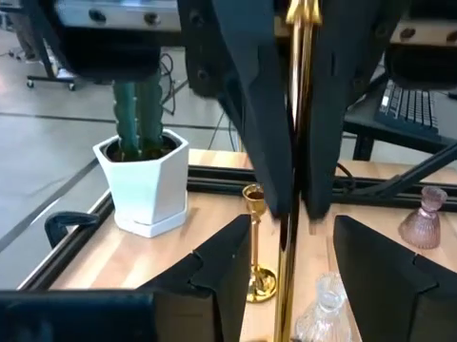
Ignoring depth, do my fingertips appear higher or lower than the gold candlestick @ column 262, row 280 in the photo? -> The fingertips are higher in the photo.
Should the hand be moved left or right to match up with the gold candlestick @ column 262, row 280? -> Pretty sure it's left.
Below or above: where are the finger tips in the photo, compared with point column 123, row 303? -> In the photo, the finger tips are above point column 123, row 303.
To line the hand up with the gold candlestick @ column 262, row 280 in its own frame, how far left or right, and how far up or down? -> Move the gripper 1.7 cm left and 23.4 cm down.
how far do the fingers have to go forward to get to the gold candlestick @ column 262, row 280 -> 26.0 cm ahead.
